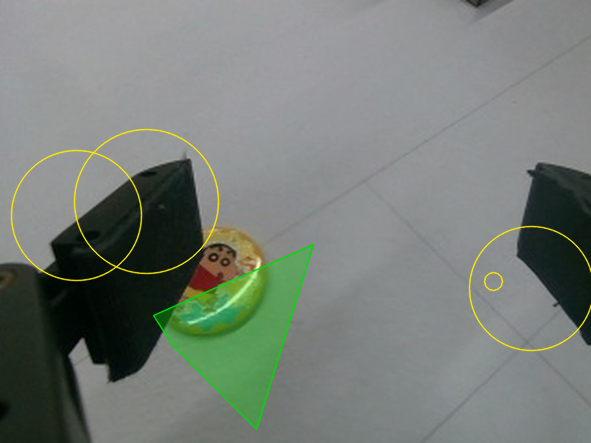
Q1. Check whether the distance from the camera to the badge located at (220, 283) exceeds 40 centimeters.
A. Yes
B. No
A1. B. No

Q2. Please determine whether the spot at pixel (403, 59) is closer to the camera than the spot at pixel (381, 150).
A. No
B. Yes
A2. A. No

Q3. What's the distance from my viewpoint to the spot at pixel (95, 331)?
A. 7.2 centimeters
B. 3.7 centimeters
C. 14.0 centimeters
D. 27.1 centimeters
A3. A. 7.2 centimeters

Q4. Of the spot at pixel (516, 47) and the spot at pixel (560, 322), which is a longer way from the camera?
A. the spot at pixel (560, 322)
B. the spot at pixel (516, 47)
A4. B. the spot at pixel (516, 47)

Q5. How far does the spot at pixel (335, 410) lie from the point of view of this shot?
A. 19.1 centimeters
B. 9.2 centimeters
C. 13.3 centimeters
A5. C. 13.3 centimeters

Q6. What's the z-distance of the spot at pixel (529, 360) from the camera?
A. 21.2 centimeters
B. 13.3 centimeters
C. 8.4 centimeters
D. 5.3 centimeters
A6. B. 13.3 centimeters

